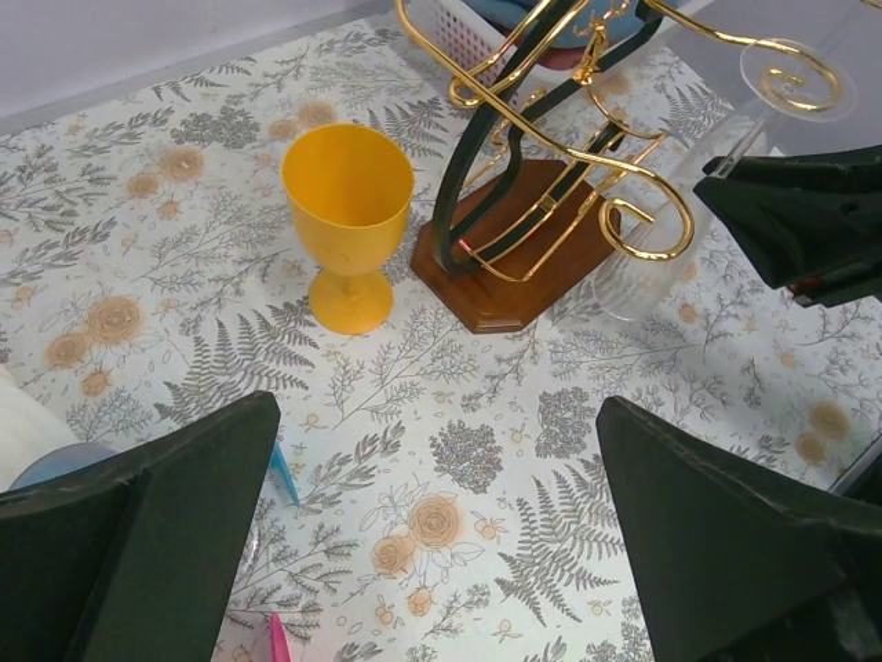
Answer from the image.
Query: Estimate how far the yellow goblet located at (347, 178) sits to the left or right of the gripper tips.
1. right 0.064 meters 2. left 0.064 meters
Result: 2
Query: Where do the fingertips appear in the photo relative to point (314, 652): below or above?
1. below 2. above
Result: 2
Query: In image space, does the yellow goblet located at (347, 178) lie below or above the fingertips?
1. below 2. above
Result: 2
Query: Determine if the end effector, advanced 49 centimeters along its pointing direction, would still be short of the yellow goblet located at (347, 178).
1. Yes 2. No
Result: 2
